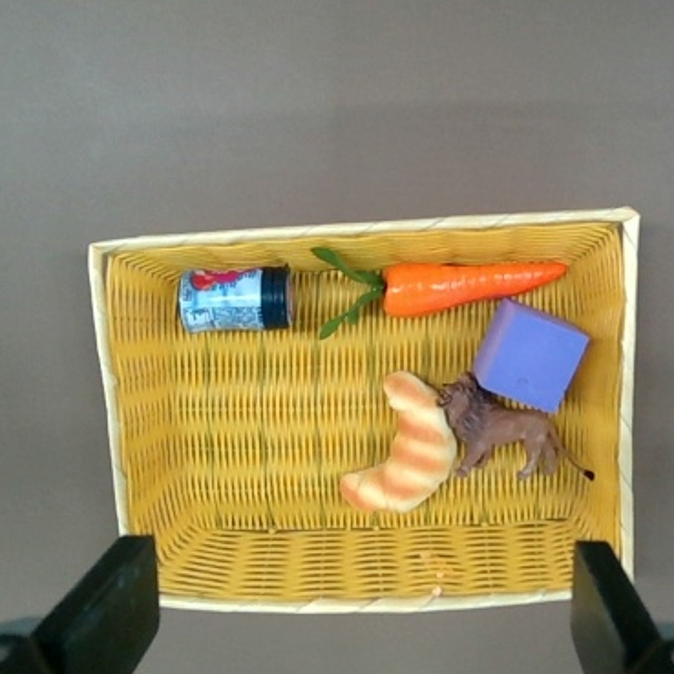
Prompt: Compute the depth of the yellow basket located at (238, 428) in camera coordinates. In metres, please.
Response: 0.579 m

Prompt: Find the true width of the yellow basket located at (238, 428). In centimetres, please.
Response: 38.2 cm

